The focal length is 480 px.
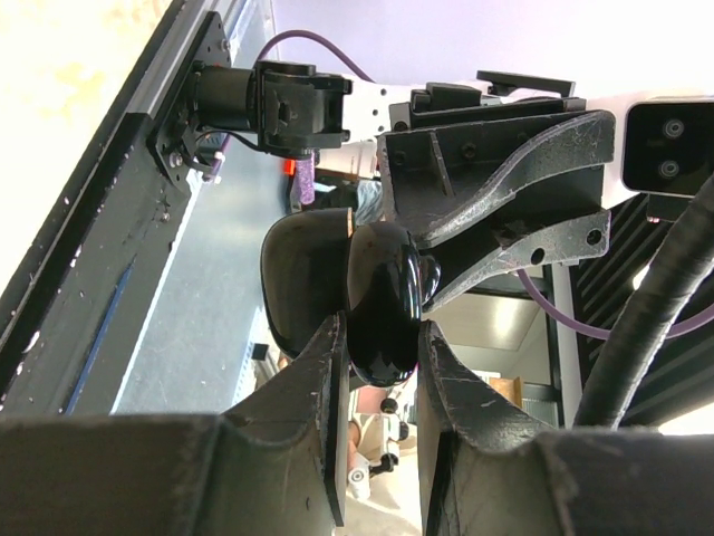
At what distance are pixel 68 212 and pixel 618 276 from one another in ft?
13.51

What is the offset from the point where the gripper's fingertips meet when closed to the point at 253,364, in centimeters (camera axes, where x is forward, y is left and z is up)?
(71.1, 18.9, -15.1)

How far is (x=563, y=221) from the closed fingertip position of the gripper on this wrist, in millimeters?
108

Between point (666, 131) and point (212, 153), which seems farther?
point (212, 153)

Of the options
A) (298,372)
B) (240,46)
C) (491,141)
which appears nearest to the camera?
(298,372)

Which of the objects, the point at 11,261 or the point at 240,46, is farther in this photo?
the point at 240,46

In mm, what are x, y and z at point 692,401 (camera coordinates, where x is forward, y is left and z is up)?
(2886, -2101, -835)

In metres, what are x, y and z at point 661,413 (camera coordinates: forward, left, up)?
(3.141, -2.064, -0.988)

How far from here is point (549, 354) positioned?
4.41m

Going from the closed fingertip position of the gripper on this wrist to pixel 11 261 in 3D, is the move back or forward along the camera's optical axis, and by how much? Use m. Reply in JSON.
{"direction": "forward", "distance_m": 0.140}

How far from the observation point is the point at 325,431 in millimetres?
91

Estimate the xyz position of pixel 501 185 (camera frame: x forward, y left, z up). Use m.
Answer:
(0.176, -0.054, 0.030)

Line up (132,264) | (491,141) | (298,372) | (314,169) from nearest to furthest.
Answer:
(298,372)
(491,141)
(132,264)
(314,169)

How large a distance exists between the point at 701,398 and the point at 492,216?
3.40m

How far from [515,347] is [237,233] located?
4380 millimetres

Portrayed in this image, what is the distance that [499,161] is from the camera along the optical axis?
0.664 ft

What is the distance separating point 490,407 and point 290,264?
0.08m

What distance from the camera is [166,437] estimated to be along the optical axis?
3.6 centimetres

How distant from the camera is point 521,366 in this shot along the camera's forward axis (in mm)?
4505

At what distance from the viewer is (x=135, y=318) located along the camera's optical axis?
0.43 meters

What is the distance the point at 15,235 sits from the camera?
28.9 centimetres

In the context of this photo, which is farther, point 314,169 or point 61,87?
point 314,169

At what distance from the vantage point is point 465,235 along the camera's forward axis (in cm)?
19.3

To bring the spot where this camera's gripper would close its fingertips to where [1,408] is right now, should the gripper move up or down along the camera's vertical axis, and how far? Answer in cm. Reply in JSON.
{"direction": "down", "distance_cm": 6.4}

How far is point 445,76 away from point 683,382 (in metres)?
3.02

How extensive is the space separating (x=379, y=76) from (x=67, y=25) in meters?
0.57

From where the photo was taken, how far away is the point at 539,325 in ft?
14.93
